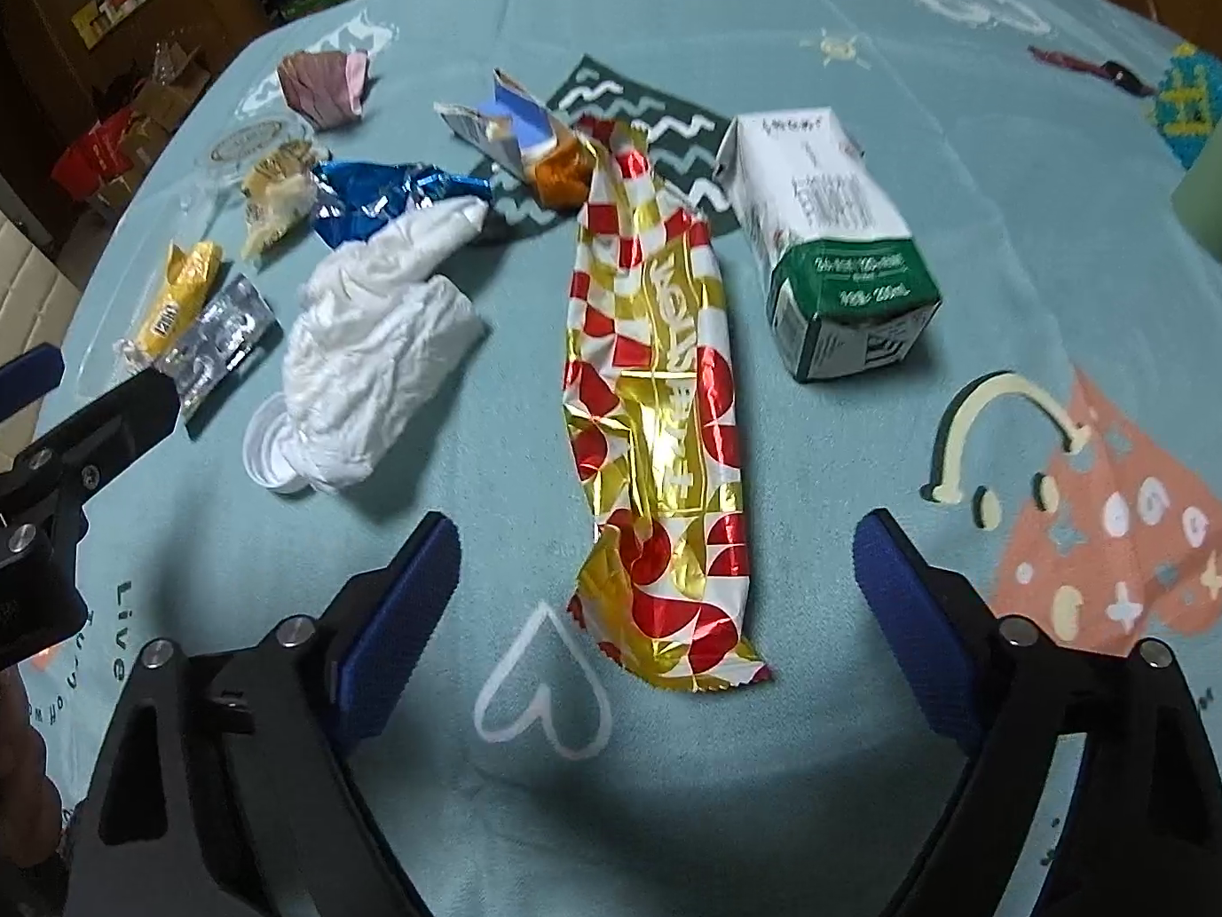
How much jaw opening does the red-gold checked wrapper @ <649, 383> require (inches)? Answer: 2.0 inches
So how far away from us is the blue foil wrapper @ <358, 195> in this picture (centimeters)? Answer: 21.1 centimeters
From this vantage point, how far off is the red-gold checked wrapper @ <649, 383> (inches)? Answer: 6.8 inches
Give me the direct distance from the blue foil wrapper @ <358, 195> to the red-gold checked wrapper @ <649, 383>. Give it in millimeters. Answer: 160 millimeters
